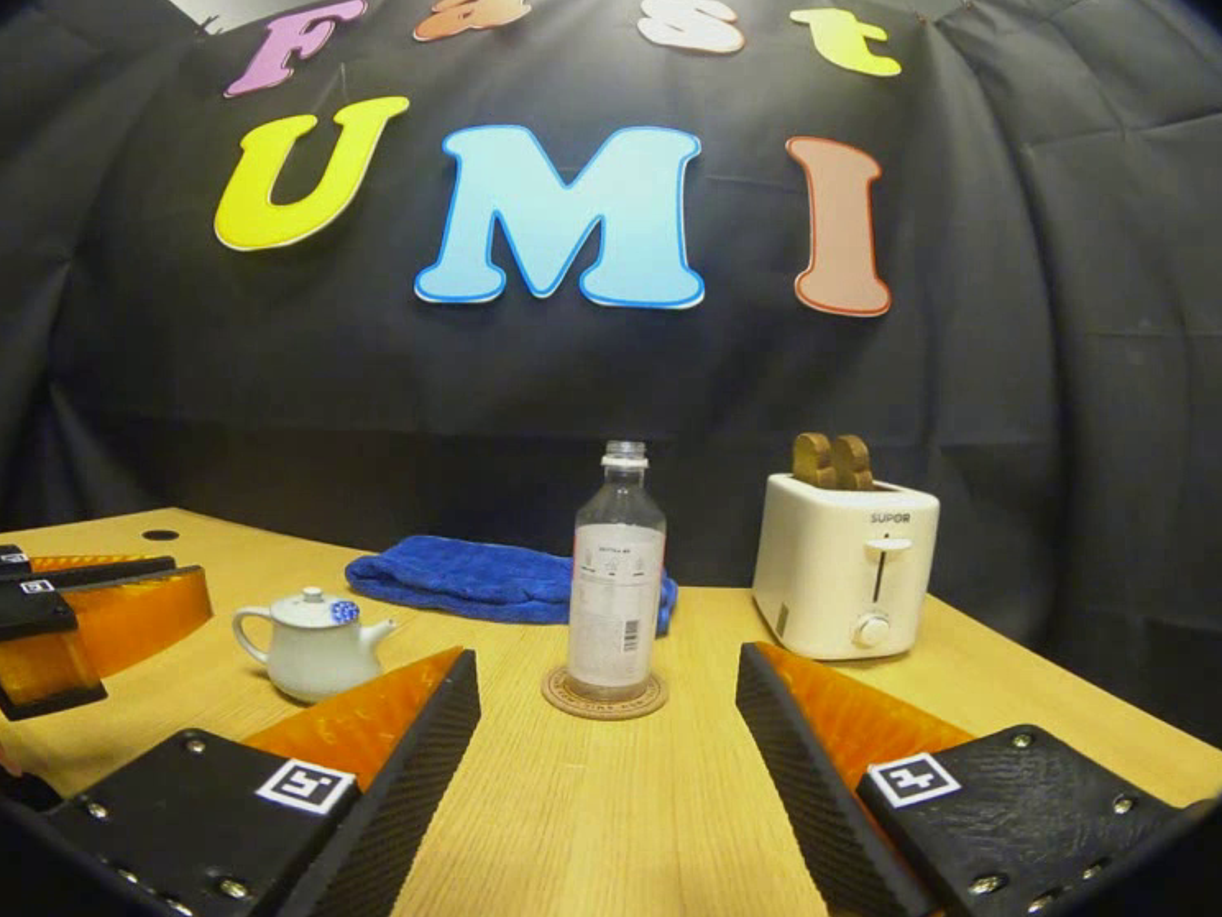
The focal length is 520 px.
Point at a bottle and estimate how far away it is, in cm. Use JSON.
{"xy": [616, 582], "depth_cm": 30.9}
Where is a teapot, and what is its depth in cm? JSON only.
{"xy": [312, 643], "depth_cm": 24.9}
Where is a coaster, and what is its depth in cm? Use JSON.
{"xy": [606, 695], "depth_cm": 31.2}
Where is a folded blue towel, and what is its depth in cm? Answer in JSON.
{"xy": [477, 574], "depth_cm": 48.8}
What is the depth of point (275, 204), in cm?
58.7
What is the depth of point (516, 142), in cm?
60.5
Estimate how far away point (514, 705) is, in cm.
30.2
